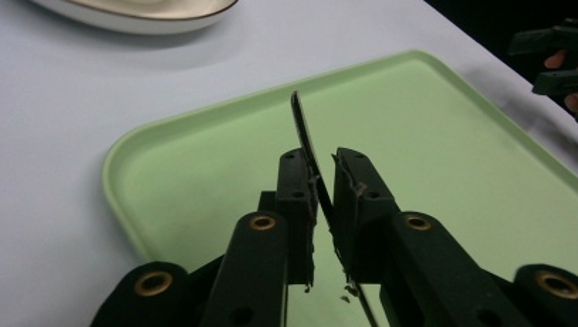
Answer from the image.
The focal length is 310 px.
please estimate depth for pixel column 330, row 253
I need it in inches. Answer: I'd say 6.8 inches.
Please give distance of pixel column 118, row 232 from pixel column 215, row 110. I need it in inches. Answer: Somewhere around 3.5 inches.
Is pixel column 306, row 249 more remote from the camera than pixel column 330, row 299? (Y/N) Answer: N
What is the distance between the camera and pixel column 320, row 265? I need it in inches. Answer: 6.5 inches from the camera.
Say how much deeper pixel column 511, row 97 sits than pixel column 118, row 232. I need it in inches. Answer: 10.9 inches farther.
